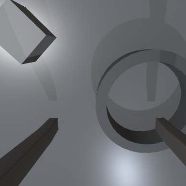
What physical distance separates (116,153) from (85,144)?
1.40 inches

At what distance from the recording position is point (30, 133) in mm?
174

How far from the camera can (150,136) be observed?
15.4 cm

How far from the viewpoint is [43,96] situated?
161mm

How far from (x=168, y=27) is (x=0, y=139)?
0.206 metres

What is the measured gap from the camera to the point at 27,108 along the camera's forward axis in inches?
6.53

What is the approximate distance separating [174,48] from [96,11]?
8.0 centimetres

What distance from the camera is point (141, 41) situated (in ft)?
0.462

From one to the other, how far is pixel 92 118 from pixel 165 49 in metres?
0.100

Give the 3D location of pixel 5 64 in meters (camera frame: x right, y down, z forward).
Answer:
(-0.083, -0.027, 0.155)

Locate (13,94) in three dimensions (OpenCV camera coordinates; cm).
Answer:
(-8.0, 0.1, 16.2)

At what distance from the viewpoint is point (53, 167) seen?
0.184 metres

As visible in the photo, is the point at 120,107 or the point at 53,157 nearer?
the point at 120,107

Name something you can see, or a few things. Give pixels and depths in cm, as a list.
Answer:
- block [19, 32]: 12.0 cm

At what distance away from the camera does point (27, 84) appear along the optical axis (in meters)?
0.159

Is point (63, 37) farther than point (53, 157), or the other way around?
point (53, 157)

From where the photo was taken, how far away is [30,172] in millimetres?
188
